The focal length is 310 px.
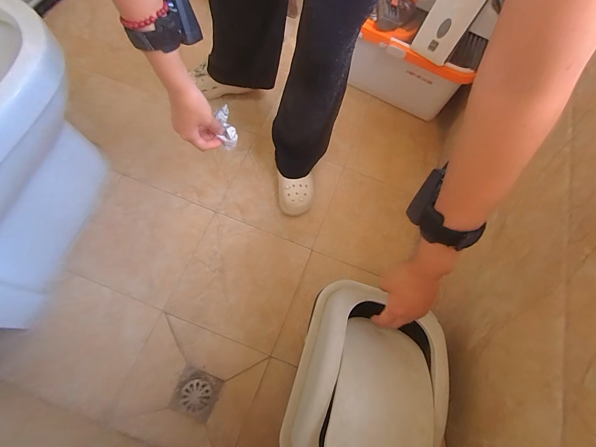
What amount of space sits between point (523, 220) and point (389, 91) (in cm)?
74.3

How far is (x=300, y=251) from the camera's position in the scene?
2.878 ft

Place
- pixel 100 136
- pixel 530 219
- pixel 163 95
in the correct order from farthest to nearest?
pixel 163 95, pixel 100 136, pixel 530 219

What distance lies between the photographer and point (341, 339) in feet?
1.416

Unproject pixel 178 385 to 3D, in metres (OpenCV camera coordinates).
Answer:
(-0.286, 0.387, 0.733)

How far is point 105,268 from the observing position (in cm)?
81.1

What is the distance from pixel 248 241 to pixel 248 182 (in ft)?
0.630

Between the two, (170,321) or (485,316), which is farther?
(170,321)

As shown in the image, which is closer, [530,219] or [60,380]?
[530,219]

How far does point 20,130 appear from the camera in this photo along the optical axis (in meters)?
0.564

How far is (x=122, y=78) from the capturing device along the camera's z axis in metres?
1.052

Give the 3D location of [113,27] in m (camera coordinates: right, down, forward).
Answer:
(-0.670, -0.713, 1.118)

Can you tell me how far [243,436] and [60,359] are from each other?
1.495ft

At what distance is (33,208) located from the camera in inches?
26.99

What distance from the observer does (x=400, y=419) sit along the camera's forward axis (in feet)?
1.274

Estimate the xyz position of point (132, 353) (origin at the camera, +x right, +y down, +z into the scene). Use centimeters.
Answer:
(-40.3, 31.5, 74.7)

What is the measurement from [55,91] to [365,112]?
86.7 cm

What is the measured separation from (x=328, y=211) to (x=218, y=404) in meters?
0.585

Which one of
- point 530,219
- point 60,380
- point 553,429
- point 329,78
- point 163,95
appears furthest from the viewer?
point 163,95

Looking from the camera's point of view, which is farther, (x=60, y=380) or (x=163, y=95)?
(x=163, y=95)

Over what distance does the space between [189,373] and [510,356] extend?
0.666 m

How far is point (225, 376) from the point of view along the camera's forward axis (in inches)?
29.29

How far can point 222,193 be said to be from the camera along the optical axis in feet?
3.028
